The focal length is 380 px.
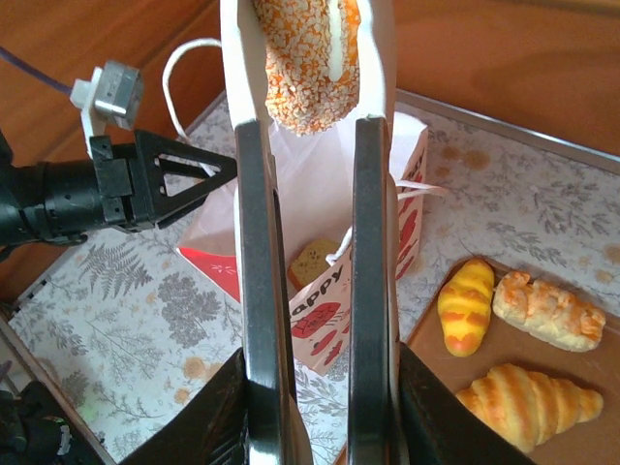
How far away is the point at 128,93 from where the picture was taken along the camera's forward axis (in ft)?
0.988

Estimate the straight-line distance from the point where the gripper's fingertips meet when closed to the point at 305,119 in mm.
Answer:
81

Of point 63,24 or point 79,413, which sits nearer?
point 79,413

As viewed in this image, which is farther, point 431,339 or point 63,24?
point 63,24

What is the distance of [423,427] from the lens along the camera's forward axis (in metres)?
0.060

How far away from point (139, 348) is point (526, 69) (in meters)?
0.695

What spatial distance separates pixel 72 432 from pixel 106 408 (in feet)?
0.157

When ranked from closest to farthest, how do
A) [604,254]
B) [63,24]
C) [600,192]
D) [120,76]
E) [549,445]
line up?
[120,76] < [549,445] < [604,254] < [600,192] < [63,24]

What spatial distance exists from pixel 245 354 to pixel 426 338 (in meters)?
0.434

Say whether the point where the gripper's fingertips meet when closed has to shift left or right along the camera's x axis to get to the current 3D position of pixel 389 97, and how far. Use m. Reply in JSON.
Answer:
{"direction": "right", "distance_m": 0.017}

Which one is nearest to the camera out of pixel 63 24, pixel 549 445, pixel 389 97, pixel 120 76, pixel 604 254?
pixel 389 97

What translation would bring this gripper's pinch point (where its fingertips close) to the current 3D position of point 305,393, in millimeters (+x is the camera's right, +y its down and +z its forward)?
(-9, 167, 378)

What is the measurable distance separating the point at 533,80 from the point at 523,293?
0.324 metres

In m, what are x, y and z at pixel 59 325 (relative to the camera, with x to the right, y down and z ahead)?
(-0.409, 0.146, 0.606)

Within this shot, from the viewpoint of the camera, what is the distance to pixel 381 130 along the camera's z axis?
0.088m

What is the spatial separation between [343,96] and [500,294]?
15.49 inches

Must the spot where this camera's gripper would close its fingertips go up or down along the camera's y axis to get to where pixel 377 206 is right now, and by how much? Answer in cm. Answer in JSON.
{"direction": "up", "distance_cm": 3.8}

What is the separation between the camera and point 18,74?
0.551 meters

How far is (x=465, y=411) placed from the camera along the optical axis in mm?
60

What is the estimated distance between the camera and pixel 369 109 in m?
0.091

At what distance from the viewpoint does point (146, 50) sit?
2.243 feet

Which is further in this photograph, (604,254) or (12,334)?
(12,334)

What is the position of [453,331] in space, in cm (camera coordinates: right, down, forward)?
(16.5, 11.1, 43.6)

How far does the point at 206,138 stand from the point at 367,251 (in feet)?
2.363

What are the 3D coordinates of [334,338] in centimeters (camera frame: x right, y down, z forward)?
(2.6, 11.3, 41.8)

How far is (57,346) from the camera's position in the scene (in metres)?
0.588

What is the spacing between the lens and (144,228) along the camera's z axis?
29.8 centimetres
